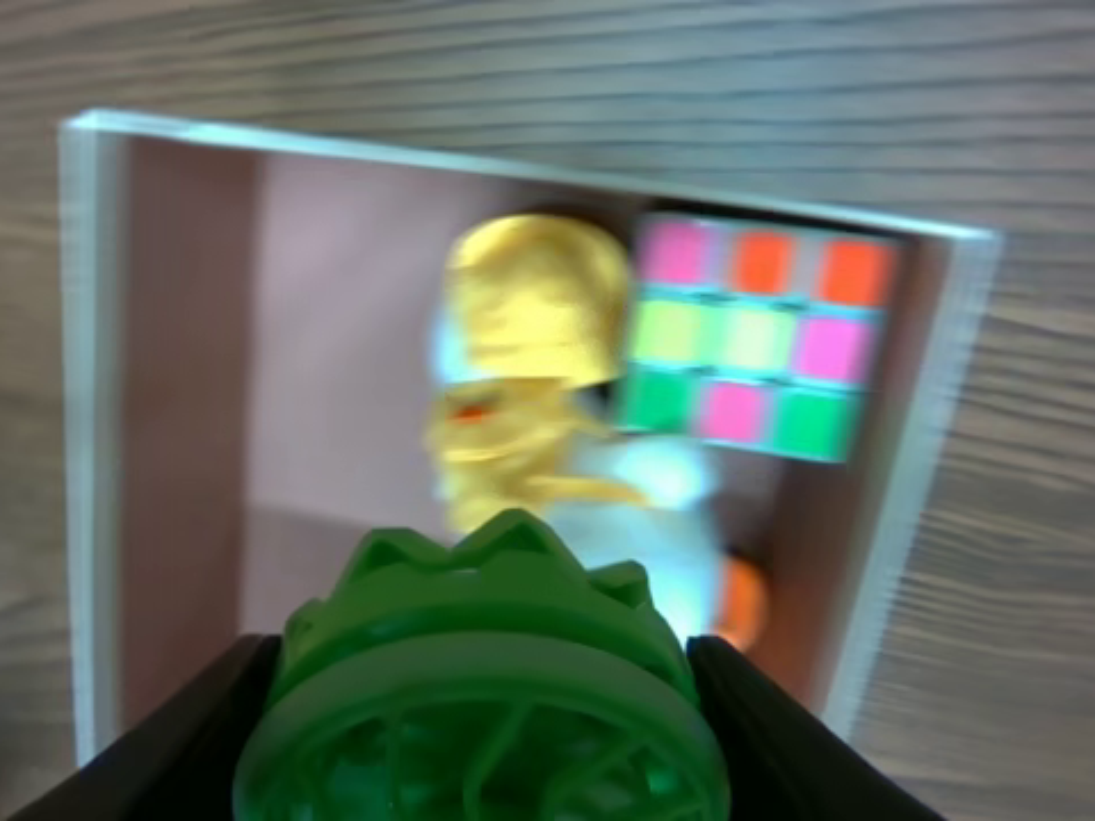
<question>Estimate the colour cube seen at column 763, row 293's real width, not how big it looks in the image. Reply in plain English.</question>
<answer>To fit around the colour cube seen at column 763, row 293, the fingers should spread 5.8 cm.</answer>
<question>Estimate the camera's range to the colour cube seen at column 763, row 293. Reply in plain English.</question>
<answer>The colour cube seen at column 763, row 293 appears at a camera distance of 17.8 cm.</answer>
